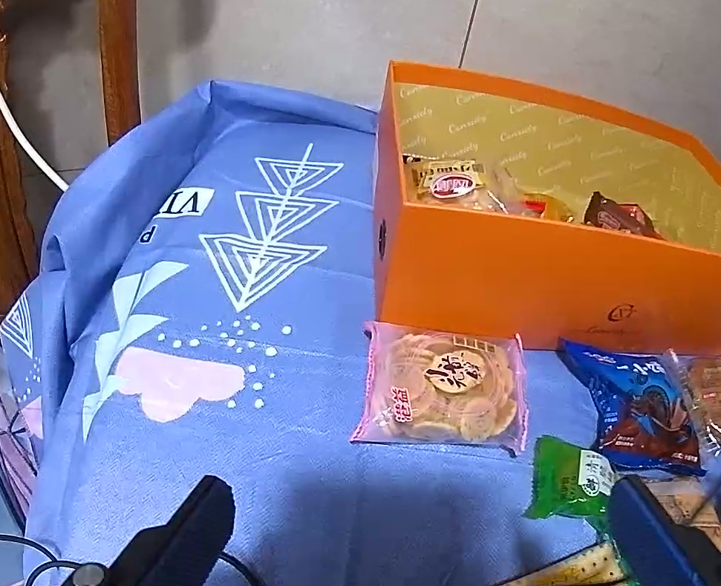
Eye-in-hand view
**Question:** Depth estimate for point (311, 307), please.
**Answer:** around 32.3 cm

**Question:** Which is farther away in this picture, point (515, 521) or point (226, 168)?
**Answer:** point (226, 168)

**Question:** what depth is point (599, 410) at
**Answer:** around 27.1 cm

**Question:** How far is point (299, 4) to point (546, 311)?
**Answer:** around 40.5 cm

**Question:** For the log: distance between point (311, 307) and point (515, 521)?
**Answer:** around 19.6 cm

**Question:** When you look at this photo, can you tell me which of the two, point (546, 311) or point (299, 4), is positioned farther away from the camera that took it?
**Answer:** point (299, 4)

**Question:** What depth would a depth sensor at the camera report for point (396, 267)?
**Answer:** around 24.8 cm

